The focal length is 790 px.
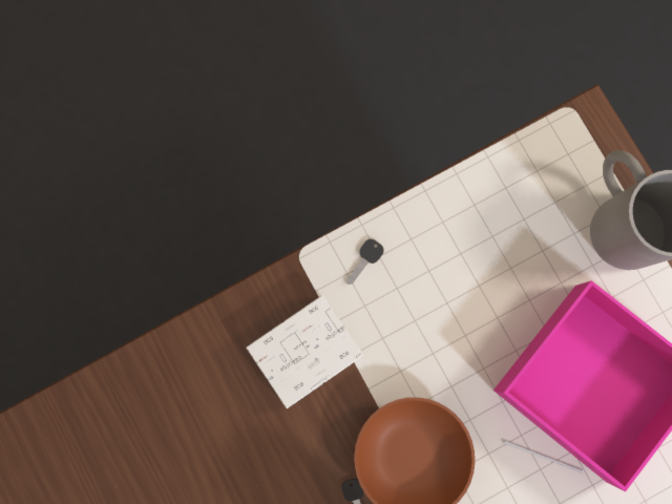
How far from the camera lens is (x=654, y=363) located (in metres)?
0.767

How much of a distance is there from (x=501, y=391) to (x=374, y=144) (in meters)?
0.800

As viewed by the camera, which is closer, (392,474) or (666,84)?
(392,474)

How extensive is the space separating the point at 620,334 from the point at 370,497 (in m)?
0.290

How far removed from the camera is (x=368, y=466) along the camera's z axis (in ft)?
2.446

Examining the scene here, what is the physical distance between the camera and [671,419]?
0.720 meters

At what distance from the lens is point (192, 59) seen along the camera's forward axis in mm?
1481

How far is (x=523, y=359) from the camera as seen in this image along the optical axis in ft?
2.444

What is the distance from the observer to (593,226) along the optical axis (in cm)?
77.6

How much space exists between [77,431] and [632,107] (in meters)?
1.147

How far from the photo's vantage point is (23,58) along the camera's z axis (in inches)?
58.48

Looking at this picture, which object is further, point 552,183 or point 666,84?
point 666,84

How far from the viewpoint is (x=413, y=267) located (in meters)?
0.785

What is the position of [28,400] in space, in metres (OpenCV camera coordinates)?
(-0.302, 0.146, 0.773)

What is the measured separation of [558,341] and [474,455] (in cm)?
14.0

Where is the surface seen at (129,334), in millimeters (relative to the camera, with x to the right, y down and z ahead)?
(-371, 148, 1415)

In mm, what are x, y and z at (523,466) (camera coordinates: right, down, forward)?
(181, 207, 759)

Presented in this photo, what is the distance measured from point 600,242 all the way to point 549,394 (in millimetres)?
156

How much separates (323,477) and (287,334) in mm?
143

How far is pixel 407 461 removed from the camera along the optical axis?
757 mm
